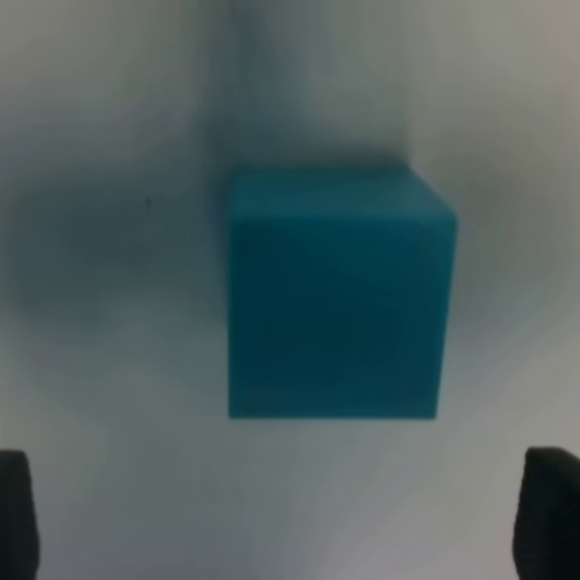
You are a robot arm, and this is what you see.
How far ahead of the fingertips is the blue cube, measured along the gripper's pointing direction?
Answer: 0.024 m
How much should the hand move in the plane normal to the approach direction to point right at the blue cube?
Answer: right 0.010 m, then up 0.031 m
